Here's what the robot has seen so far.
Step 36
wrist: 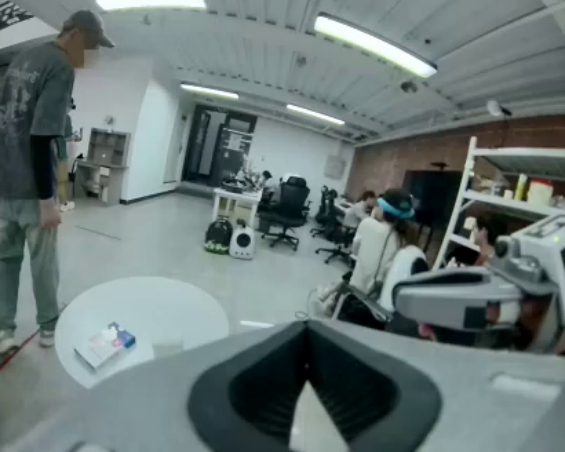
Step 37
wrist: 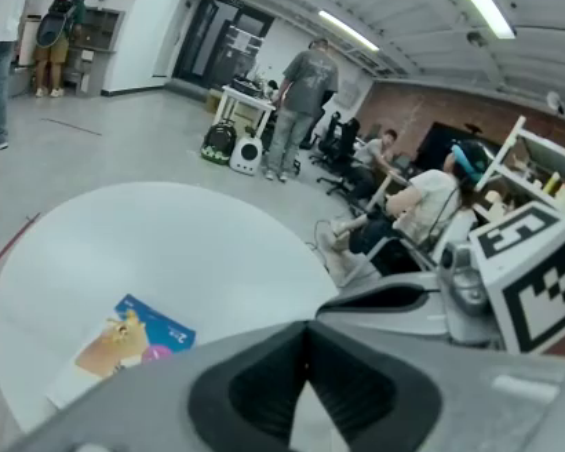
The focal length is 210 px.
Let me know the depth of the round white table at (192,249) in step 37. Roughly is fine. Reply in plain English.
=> About 0.3 m from the camera.
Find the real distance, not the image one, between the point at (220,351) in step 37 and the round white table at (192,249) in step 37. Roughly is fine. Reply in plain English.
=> Straight line: 0.3 m.
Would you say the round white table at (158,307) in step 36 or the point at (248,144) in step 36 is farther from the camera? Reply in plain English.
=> The point at (248,144) in step 36, it's more distant.
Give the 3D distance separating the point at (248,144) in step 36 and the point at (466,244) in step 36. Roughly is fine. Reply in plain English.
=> It's about 5.1 m.
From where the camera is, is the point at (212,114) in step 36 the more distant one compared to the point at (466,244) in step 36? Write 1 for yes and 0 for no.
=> 1
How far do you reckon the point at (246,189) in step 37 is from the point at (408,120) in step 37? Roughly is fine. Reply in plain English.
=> roughly 3.5 m
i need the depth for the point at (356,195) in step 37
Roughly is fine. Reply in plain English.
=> Approximately 3.3 m.
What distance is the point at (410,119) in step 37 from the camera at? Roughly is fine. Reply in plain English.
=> Around 3.3 m.
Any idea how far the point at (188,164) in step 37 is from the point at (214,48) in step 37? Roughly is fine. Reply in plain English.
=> Close to 4.1 m.
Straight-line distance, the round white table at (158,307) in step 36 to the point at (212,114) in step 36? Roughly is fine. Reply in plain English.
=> Best guess: 5.8 m.
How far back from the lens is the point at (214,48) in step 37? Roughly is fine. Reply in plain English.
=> About 3.9 m from the camera.
